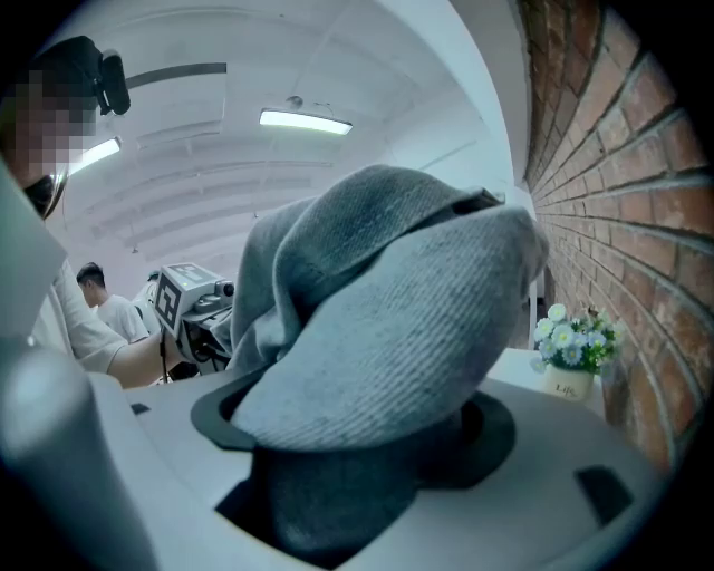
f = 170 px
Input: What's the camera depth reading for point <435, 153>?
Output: 6.2 feet.
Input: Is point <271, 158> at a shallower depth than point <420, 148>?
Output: Nope.
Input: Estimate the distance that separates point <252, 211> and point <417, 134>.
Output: 13.4 feet.
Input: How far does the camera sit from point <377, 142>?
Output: 7.9 feet.
